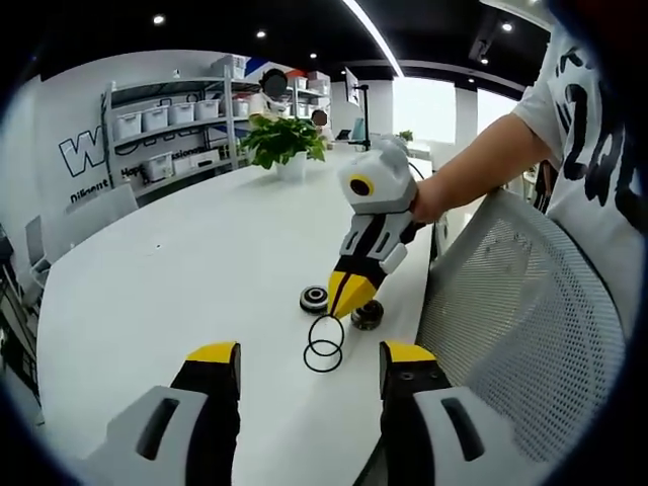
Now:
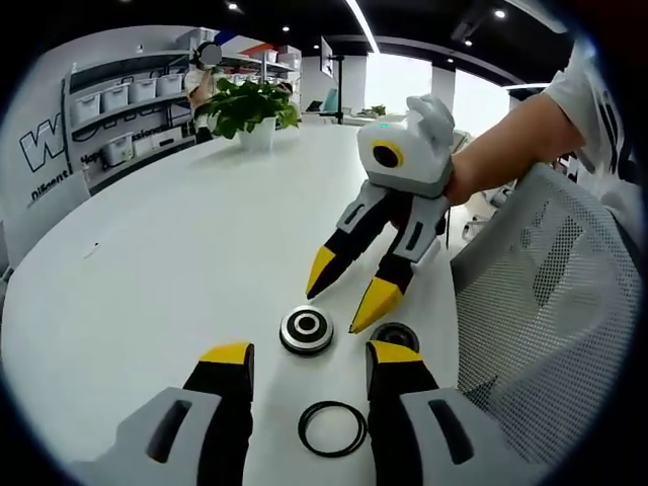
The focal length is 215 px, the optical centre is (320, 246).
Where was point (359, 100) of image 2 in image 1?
[388, 125]
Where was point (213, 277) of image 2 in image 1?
[259, 270]
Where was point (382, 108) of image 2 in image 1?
[409, 134]
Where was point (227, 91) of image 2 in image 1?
[264, 127]
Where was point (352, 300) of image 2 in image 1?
hidden
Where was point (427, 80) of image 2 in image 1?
[451, 102]
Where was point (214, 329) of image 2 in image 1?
[258, 298]
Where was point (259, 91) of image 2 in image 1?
[292, 127]
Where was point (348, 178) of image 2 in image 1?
hidden
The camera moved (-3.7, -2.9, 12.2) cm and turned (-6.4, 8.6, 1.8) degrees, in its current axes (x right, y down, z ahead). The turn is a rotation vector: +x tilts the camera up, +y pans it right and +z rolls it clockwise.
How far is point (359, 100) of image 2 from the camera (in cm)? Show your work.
Same point in image 1: (388, 125)
Lens distortion: too large to triangulate
Estimated depth ≈ 406.5 cm
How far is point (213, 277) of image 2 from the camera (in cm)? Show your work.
Same point in image 1: (259, 270)
Lens distortion: too large to triangulate
Estimated depth ≈ 21.9 cm
